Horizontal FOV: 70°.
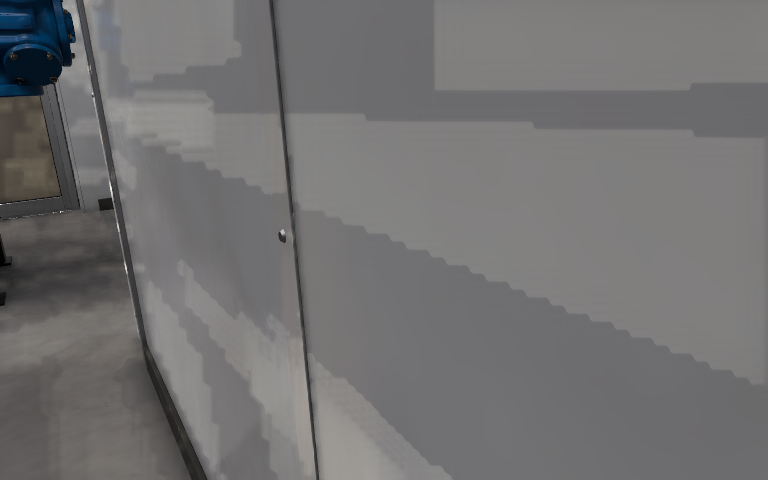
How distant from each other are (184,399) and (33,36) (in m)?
1.713

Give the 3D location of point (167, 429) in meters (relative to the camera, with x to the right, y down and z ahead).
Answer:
(-0.466, 0.408, 1.175)

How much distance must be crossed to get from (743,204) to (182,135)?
1.835 ft

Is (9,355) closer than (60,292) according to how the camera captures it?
Yes

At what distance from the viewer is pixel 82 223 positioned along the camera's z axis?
3147mm

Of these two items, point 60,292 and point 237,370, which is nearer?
point 237,370

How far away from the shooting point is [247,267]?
18.11 inches

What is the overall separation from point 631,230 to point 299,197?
0.734ft

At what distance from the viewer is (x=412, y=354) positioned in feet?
0.818

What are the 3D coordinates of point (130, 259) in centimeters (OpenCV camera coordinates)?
(-62.7, 4.8, 135.0)

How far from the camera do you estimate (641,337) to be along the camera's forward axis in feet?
0.473

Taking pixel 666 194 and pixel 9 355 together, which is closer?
pixel 666 194

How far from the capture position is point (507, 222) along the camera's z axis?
0.589ft

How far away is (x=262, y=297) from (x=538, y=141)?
1.052 feet

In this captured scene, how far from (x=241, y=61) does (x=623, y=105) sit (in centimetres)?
30.0

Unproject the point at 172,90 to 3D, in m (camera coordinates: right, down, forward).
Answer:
(-0.226, -0.160, 0.583)

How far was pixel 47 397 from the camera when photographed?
4.349 feet

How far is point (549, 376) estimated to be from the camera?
17.6 centimetres

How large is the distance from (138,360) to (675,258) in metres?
1.578

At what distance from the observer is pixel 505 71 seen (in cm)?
16.8

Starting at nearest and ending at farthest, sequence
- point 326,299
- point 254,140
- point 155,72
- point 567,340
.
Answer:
point 567,340 → point 326,299 → point 254,140 → point 155,72

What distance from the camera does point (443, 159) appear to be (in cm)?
20.3

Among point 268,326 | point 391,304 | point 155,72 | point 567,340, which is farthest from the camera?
point 155,72
